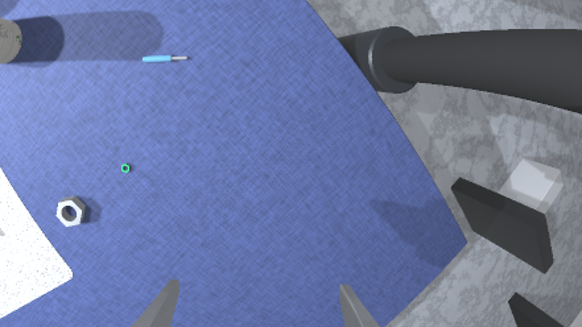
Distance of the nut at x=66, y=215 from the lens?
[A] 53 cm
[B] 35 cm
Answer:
[B] 35 cm
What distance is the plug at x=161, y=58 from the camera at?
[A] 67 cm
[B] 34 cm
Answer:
[B] 34 cm
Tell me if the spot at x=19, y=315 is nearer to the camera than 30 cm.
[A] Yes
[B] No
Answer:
[B] No
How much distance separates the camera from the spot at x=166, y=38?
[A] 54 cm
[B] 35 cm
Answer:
[B] 35 cm
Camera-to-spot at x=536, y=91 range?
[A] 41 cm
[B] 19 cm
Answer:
[B] 19 cm
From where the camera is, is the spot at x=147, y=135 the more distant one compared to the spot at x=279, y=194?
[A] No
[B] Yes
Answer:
[A] No
